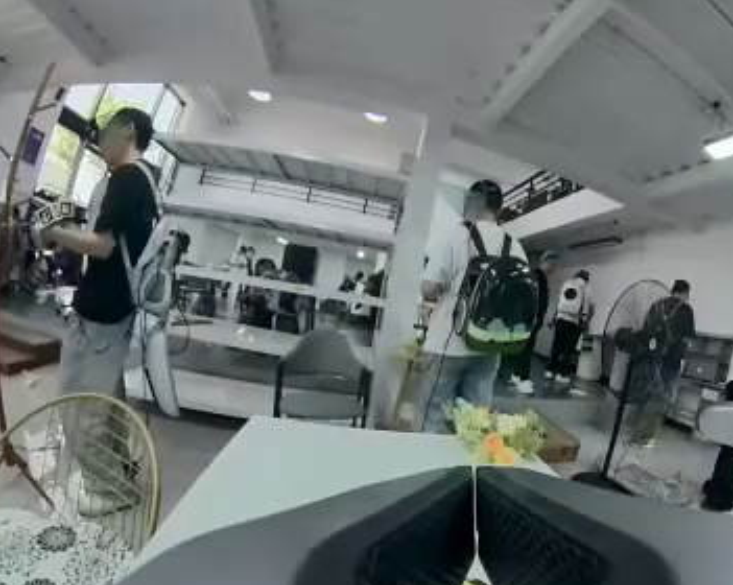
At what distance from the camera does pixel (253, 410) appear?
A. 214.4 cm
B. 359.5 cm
A

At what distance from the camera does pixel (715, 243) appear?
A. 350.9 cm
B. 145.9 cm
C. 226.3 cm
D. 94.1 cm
C

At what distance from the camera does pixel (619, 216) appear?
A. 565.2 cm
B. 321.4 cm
B

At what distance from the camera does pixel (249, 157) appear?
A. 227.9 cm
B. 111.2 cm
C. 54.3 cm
A

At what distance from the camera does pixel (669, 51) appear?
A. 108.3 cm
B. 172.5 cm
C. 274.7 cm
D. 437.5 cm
A

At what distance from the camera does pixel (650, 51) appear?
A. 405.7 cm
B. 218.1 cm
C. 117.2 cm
C

